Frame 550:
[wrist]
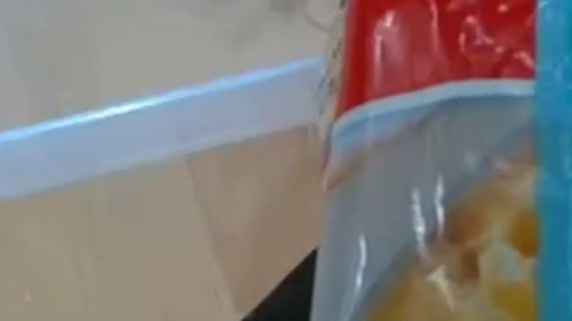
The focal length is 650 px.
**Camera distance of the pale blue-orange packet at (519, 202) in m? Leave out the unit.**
0.057

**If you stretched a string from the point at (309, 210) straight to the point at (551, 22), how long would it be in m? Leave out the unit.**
0.161

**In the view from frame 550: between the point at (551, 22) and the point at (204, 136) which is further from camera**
point at (204, 136)

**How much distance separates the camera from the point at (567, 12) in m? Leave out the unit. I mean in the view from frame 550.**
0.060

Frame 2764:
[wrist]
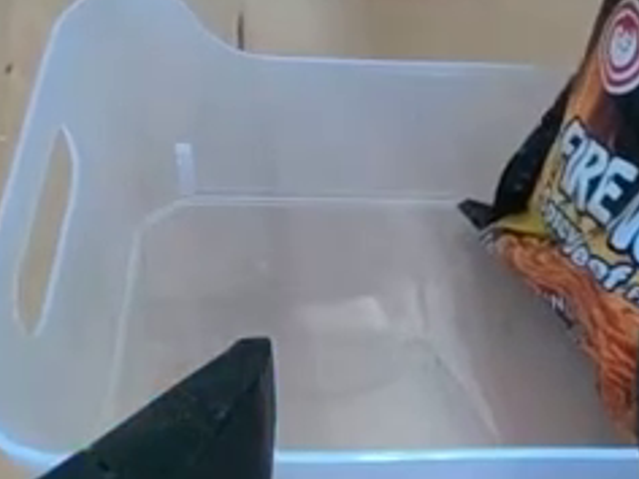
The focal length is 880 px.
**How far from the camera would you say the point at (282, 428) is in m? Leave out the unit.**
0.245

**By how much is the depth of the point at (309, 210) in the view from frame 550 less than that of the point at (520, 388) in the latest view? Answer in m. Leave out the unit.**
0.036

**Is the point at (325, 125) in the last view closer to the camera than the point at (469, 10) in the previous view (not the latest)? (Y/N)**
N

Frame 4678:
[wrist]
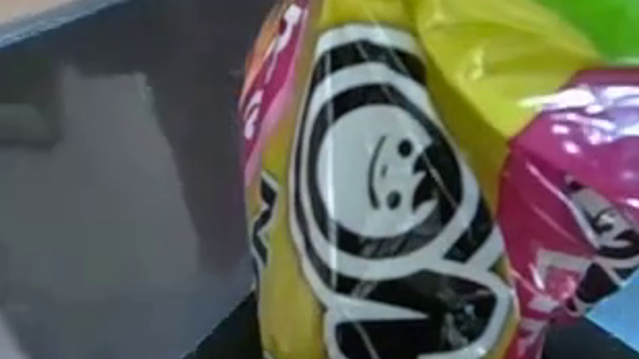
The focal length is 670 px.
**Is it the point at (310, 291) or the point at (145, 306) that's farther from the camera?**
point at (145, 306)

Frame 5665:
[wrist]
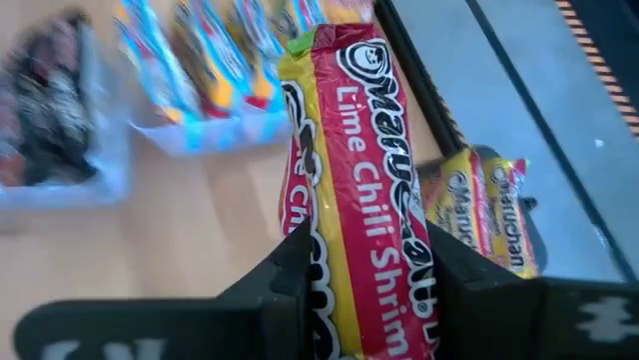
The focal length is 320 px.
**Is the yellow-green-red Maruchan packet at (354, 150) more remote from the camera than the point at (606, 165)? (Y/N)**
N

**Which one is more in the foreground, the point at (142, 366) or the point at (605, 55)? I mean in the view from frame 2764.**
point at (605, 55)

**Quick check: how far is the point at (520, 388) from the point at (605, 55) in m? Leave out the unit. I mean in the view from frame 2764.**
0.098

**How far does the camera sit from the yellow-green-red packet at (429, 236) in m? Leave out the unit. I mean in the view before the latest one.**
0.064

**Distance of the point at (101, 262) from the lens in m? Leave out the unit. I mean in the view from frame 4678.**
0.185

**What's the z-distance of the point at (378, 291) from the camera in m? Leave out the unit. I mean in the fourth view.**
0.067

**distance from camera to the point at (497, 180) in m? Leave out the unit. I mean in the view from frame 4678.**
0.063

